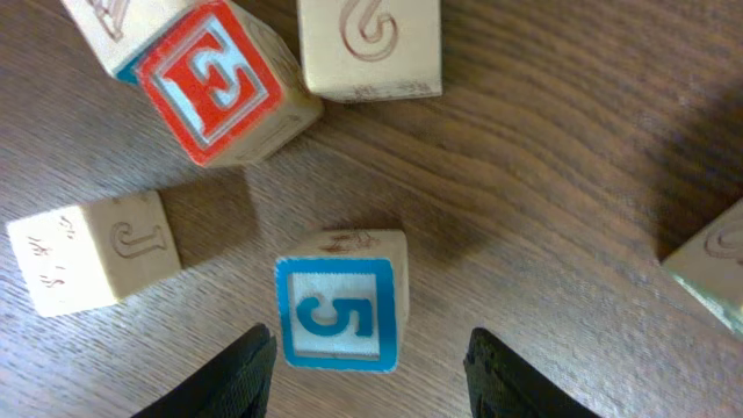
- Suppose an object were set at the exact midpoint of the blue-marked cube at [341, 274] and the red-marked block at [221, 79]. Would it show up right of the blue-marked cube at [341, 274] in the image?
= no
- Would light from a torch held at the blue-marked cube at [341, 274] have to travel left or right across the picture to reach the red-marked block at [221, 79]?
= left
